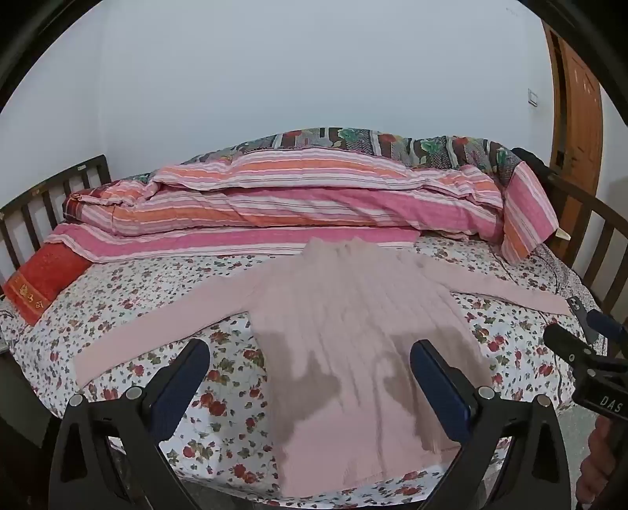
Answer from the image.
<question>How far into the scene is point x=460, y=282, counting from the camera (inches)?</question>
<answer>18.0 inches</answer>
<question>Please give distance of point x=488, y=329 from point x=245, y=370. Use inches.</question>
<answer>16.0 inches</answer>
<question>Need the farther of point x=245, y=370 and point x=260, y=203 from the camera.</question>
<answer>point x=260, y=203</answer>
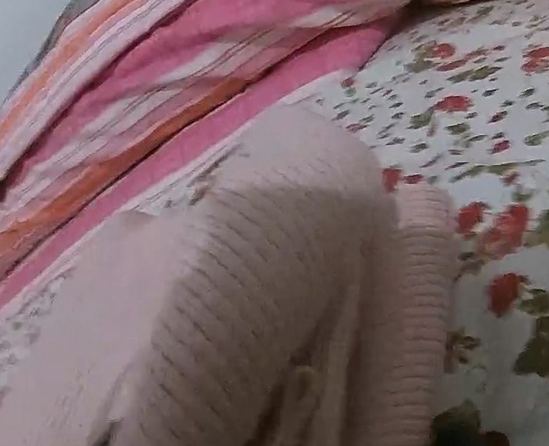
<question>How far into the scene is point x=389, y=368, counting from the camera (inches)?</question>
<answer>3.8 inches</answer>
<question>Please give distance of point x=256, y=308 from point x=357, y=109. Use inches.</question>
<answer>9.2 inches</answer>
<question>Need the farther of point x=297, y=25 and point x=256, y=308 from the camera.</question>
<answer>point x=297, y=25</answer>
